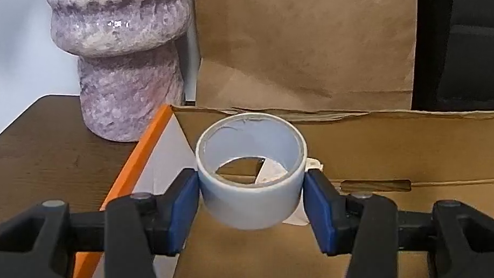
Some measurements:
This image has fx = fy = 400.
### How wide does the white tape roll measure, in millimetres?
38 mm

### distance camera the white tape roll
Answer in millimetres.
135 mm

